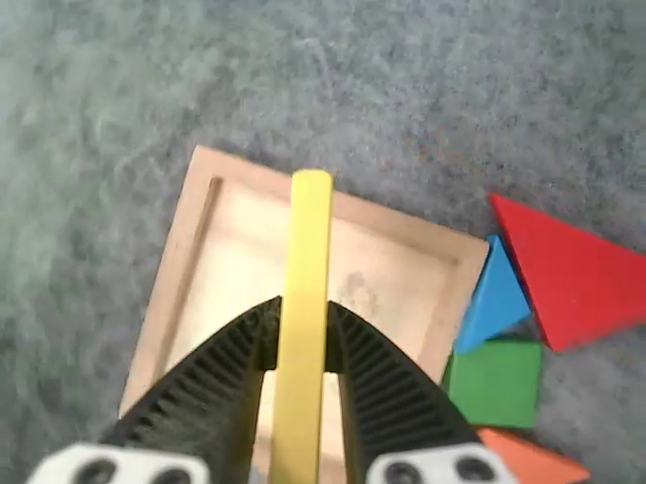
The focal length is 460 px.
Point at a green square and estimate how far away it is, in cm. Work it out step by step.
Position in the image: (492, 380)
Opposite edges: (447, 380), (537, 384)
Size in the image = √((537 − 447)² + (384 − 380)²) = 90 px
Physical size ≈ 3.5 cm
Depth = focal length × physical size / size in the image = 460 × 3.5 / 90 = 17.9 cm
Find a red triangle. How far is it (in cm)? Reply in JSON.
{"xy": [583, 281], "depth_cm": 18.2}
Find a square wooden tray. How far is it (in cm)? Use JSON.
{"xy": [405, 271], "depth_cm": 18.9}
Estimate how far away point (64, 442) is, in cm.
21.1
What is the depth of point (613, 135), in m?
0.181
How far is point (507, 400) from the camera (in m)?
0.185
